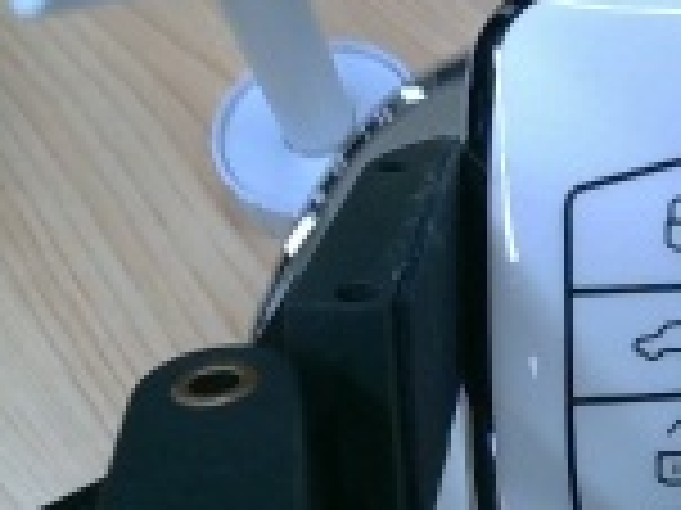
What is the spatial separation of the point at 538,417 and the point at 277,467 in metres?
0.040

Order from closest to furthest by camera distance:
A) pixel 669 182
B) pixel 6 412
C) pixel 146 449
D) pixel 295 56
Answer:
1. pixel 146 449
2. pixel 669 182
3. pixel 295 56
4. pixel 6 412

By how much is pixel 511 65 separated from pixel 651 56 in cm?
1.4

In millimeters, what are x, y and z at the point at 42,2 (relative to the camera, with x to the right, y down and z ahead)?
(-49, -43, 181)

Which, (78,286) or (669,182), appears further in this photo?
(78,286)

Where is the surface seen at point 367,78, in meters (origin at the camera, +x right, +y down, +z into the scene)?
(0.009, -0.053, 0.297)

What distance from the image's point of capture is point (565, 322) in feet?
0.314

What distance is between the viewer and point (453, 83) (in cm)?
15.7

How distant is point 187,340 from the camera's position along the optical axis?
0.890ft

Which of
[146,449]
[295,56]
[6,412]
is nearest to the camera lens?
[146,449]

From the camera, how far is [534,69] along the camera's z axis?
0.096 metres

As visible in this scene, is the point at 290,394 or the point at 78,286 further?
the point at 78,286

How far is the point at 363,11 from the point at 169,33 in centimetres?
6.2

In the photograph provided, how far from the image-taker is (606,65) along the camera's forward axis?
0.094m

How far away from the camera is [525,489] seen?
3.90 inches

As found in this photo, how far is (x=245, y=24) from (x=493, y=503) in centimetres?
15.2

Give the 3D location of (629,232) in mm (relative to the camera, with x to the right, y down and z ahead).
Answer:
(28, -2, 93)

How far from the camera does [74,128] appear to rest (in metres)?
0.317

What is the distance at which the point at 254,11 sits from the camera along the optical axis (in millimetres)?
222

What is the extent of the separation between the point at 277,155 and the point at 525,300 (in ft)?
0.626

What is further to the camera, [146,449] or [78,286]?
[78,286]

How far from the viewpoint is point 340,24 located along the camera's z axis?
313 millimetres
